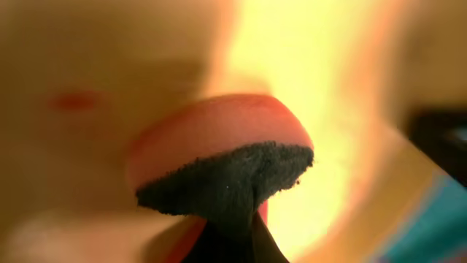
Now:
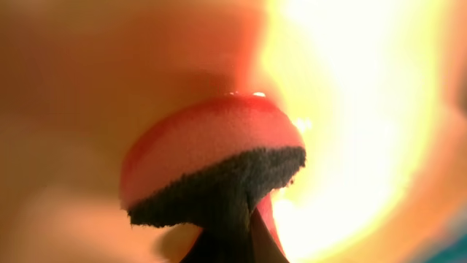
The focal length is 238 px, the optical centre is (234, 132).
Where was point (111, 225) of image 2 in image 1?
out of view
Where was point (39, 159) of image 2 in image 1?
out of view
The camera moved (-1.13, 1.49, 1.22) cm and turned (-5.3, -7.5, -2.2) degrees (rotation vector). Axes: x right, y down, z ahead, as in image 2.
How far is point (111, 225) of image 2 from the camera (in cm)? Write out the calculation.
Match in image 1: out of view, so can't triangulate
Depth: about 10.0 cm
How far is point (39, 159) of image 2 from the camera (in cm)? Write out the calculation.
Match in image 1: out of view, so can't triangulate
Depth: about 8.1 cm
